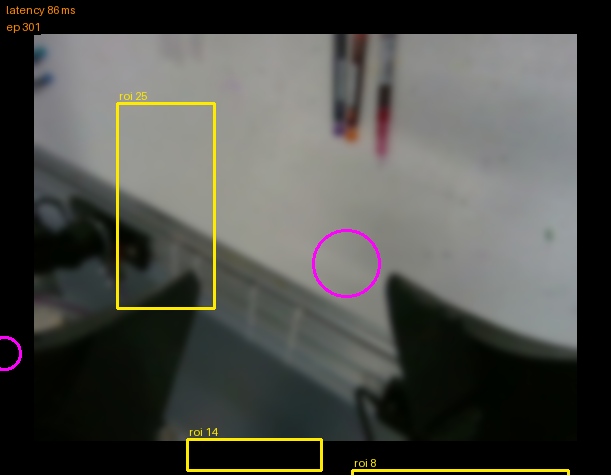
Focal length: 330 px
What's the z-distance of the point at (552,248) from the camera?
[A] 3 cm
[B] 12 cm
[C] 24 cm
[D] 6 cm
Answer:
C
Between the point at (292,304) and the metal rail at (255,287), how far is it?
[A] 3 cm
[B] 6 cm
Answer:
B
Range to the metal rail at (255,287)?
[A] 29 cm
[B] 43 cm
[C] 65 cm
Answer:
B
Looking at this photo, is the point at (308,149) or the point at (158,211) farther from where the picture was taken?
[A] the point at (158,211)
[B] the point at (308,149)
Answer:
A
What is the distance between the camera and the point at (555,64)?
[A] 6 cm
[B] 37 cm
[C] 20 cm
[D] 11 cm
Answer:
C
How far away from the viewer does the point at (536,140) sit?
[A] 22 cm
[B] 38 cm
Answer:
A
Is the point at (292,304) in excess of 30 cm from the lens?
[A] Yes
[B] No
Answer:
A
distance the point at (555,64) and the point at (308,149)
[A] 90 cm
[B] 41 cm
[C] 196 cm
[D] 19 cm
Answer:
D
